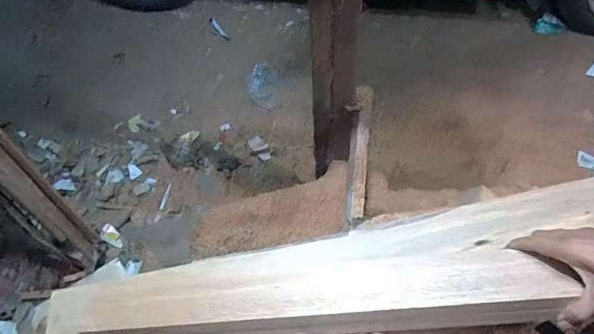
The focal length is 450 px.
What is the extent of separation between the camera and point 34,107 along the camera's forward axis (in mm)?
2005

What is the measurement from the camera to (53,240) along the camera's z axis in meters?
1.317

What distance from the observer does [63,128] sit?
204.9cm

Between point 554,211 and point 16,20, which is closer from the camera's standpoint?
point 554,211

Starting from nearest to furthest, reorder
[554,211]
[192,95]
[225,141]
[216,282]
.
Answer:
[216,282]
[554,211]
[225,141]
[192,95]

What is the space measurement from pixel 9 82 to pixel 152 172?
0.774 meters

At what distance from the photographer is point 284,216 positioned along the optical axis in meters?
1.350

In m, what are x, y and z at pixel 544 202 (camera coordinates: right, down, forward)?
(0.389, 0.055, 0.701)

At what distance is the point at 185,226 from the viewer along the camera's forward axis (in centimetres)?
155.2

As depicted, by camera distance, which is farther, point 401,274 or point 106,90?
point 106,90

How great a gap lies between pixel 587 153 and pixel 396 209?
3.621 feet

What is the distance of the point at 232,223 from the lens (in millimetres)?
1346

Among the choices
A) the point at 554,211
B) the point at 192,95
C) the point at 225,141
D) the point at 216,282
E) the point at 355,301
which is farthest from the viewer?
the point at 192,95

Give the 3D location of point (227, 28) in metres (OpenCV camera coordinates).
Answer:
(-0.392, -0.774, 2.534)

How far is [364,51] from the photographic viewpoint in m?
2.100

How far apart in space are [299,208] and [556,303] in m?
0.907

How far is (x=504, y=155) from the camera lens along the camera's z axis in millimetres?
1877

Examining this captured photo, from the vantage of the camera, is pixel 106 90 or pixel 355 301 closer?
pixel 355 301

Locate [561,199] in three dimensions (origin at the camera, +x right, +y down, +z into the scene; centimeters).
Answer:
(41.6, 5.2, 70.3)

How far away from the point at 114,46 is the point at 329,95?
1510 millimetres

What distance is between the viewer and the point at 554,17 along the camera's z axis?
2.284m

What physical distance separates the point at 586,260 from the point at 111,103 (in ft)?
6.703

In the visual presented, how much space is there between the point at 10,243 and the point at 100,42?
1082mm
